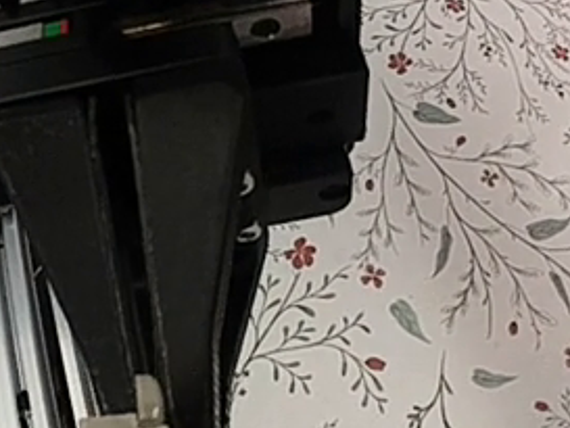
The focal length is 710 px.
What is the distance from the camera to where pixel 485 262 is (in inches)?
16.85

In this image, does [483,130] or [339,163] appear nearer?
[339,163]

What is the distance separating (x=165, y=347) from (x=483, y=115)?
406mm

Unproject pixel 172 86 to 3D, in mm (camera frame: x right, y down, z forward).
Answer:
(-20, -22, 121)

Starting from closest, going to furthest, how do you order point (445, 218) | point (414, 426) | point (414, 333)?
point (414, 426), point (414, 333), point (445, 218)

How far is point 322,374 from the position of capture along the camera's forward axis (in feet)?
1.310

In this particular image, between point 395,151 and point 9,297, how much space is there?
26.6 centimetres

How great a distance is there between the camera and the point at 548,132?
46.9 cm

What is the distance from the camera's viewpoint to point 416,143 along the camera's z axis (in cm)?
47.0

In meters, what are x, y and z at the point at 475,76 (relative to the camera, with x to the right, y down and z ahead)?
(0.138, -0.094, 0.493)

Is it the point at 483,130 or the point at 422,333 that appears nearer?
the point at 422,333

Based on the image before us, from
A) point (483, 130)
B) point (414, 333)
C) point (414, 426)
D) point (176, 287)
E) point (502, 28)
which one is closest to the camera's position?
point (176, 287)

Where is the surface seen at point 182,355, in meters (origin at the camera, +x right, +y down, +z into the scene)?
(-0.016, 0.023, 0.113)

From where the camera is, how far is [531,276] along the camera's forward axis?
1.385 ft

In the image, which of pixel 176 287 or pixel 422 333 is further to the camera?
pixel 422 333

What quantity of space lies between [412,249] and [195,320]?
33.3cm

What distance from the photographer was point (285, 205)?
173mm

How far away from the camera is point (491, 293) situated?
0.419m

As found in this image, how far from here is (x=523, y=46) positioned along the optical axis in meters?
0.504

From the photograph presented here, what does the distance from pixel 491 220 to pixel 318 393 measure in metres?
0.152

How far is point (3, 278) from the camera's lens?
435 millimetres

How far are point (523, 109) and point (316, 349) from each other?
22.0cm

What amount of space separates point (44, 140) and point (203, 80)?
3.0cm
